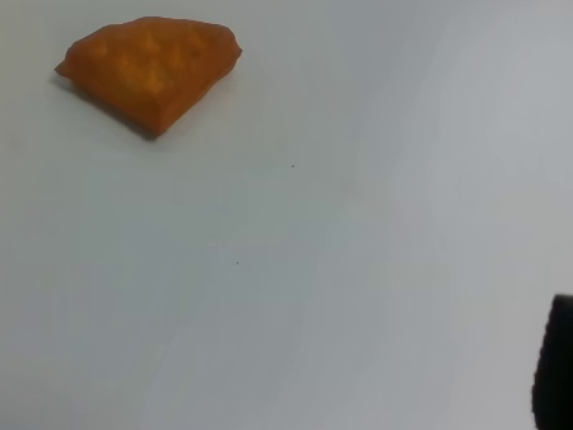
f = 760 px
the waffle breadth: 0.08 m
